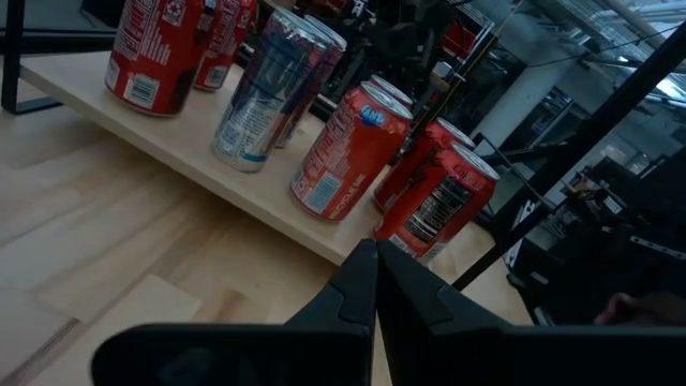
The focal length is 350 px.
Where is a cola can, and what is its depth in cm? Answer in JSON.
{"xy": [446, 196], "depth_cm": 29.9}
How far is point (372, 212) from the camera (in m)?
0.411
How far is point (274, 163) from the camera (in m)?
0.377
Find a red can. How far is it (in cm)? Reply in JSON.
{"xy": [362, 134], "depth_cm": 28.0}
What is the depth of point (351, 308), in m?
0.063
